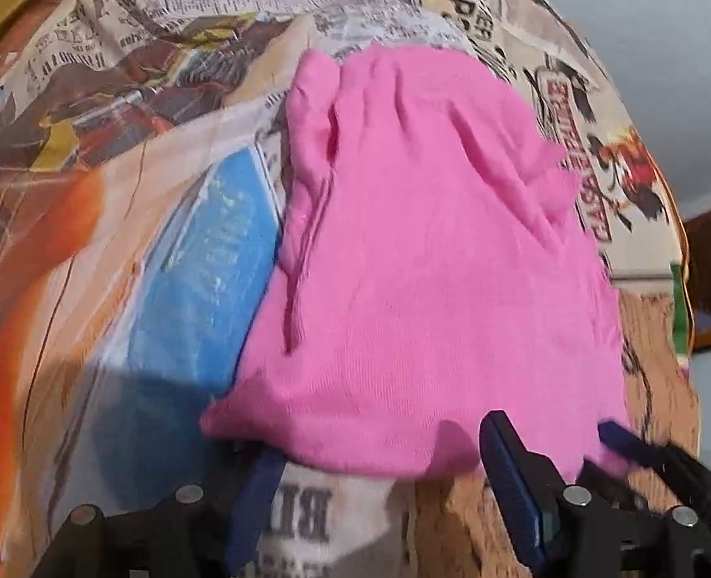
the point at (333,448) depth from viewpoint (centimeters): 10.7
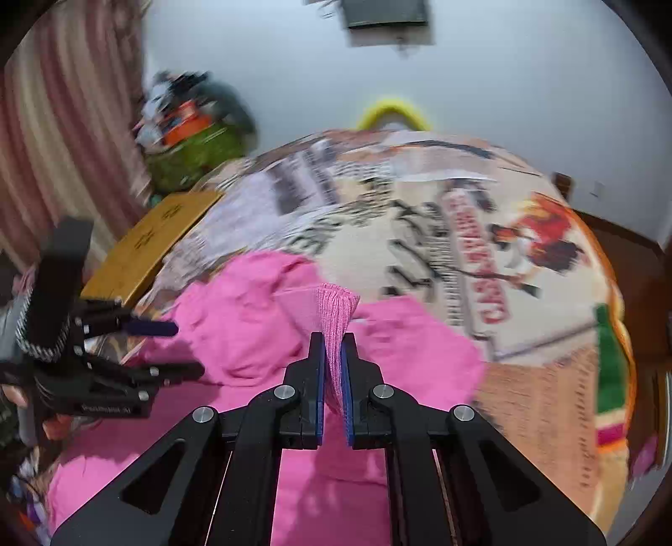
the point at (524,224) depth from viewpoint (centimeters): 31.6
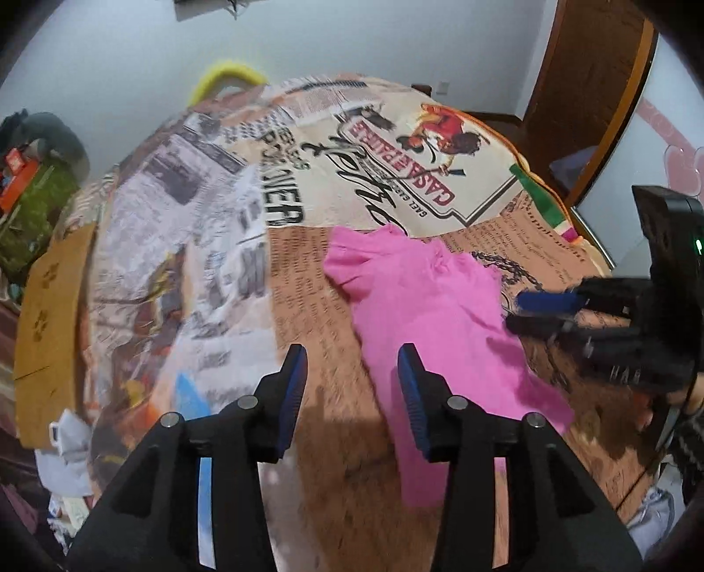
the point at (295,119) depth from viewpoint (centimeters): 47.1
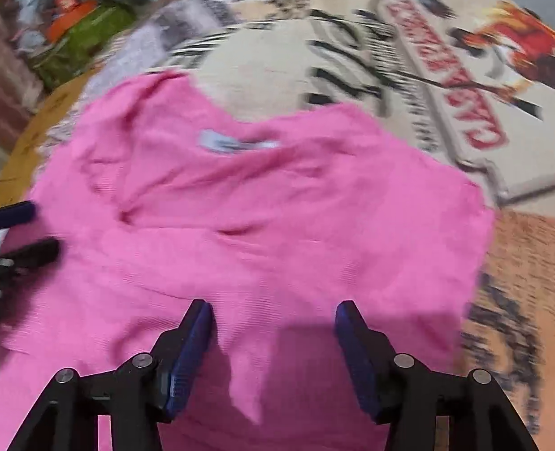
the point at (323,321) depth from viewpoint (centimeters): 11.6
